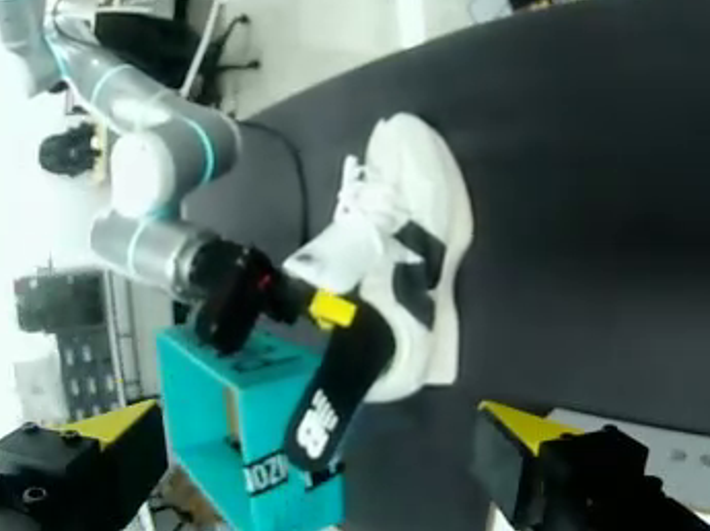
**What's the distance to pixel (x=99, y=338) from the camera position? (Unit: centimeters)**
248.6 centimeters.

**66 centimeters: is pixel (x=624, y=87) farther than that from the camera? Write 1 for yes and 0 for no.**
0

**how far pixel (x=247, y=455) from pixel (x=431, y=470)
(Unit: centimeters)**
23.0 centimeters.

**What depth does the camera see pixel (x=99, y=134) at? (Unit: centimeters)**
236.2 centimeters.

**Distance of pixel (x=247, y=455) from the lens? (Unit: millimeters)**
508 millimeters.

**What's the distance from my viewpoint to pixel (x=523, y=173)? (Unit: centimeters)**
36.9 centimeters.

